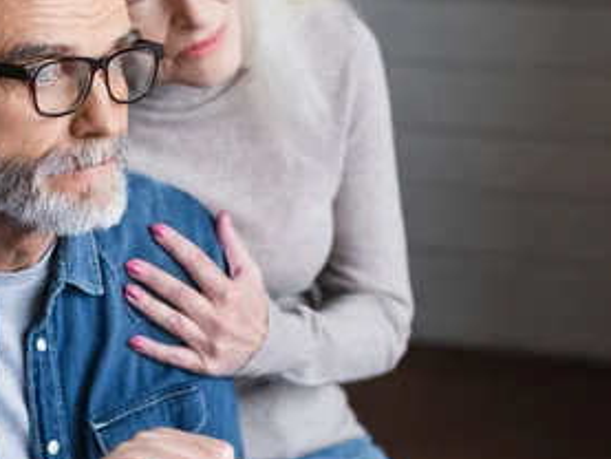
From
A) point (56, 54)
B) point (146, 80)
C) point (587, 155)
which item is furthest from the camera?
point (587, 155)

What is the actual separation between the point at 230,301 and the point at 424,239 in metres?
2.08

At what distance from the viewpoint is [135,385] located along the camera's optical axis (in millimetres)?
1483

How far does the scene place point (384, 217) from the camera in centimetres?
179

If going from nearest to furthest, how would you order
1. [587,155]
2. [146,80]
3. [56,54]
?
[56,54], [146,80], [587,155]

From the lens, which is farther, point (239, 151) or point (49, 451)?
point (239, 151)

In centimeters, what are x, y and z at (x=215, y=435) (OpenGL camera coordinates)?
(-9, -20, -153)

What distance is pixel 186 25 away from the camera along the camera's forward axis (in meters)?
1.62

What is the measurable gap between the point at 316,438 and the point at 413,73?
5.91ft

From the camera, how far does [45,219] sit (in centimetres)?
135

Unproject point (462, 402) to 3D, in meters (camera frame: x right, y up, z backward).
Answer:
(0.34, -0.37, -3.40)

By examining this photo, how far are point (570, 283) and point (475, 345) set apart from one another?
0.90 ft

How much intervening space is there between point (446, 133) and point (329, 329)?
1846 mm

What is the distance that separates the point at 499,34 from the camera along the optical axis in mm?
3395

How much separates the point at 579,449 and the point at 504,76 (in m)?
0.82

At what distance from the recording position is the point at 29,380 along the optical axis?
1.41 meters

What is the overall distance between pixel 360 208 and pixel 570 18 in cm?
170

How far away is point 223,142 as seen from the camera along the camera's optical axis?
1.76 meters

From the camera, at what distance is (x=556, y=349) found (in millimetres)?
3603

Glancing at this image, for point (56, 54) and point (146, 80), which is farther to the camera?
point (146, 80)

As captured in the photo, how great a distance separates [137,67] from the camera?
5.12 feet

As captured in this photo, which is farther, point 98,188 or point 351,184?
point 351,184

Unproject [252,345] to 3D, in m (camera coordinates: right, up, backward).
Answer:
(-0.05, -0.12, -1.58)
